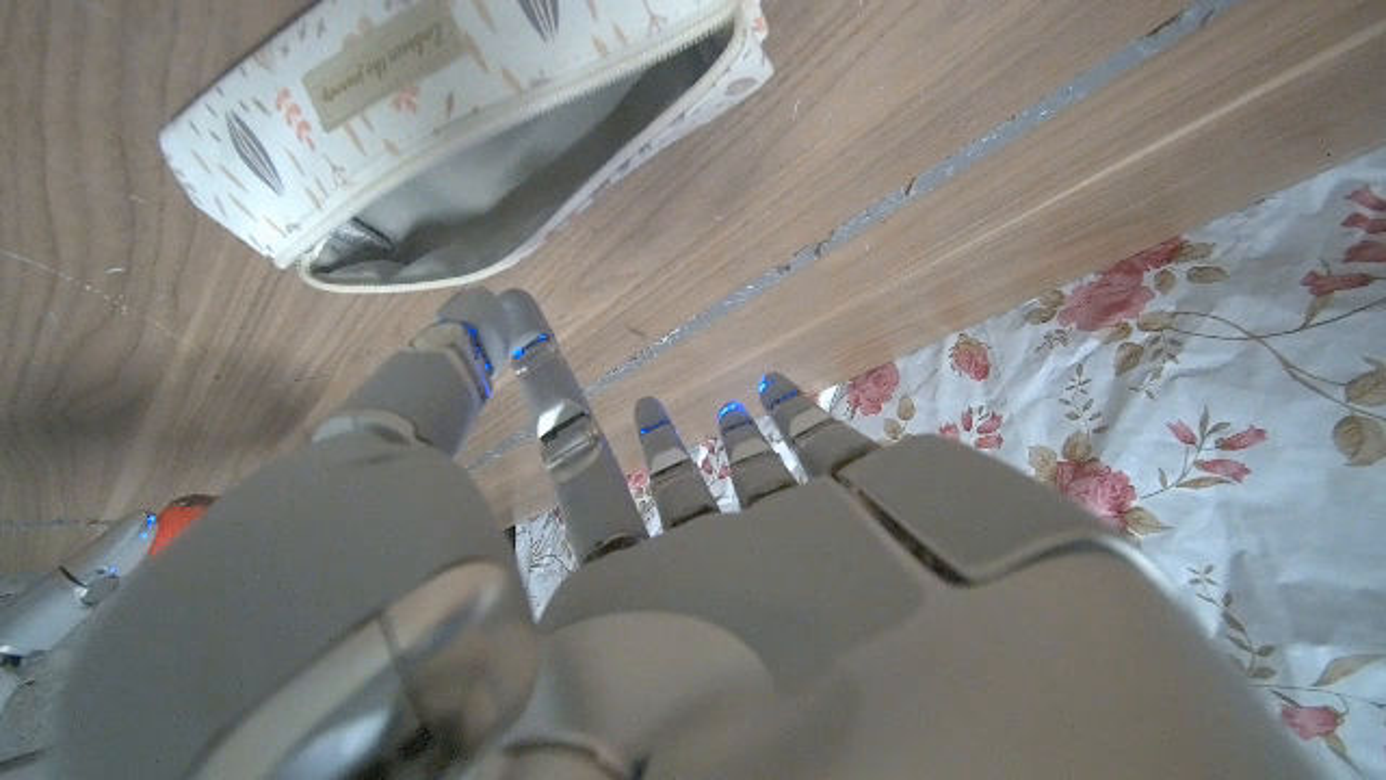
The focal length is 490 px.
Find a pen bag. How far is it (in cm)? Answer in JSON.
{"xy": [499, 120], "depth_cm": 14.0}
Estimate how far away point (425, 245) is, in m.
0.218
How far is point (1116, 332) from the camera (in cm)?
39.8
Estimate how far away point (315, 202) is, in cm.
15.7
